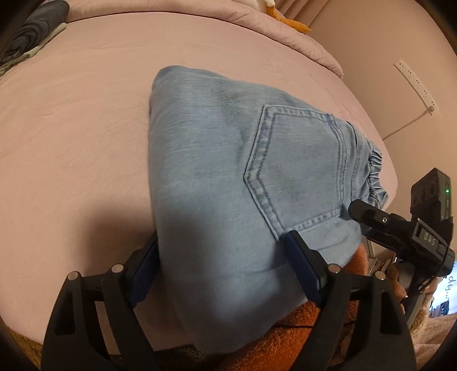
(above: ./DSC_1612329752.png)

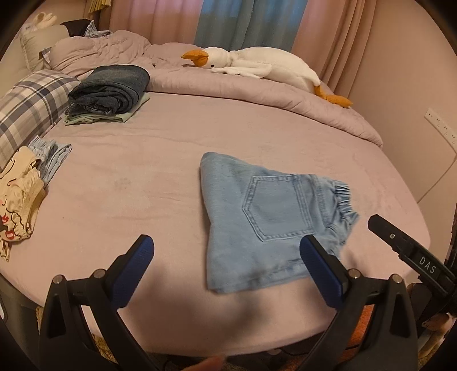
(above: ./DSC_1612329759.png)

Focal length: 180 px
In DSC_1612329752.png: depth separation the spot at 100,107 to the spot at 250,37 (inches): 9.8
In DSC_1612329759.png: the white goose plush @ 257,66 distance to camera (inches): 25.7
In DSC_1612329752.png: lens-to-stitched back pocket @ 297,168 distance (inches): 4.7
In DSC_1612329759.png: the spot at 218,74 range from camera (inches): 22.5
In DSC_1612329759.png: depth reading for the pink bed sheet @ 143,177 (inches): 10.3
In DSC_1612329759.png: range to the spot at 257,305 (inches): 6.7
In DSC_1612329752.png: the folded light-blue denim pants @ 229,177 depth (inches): 4.0
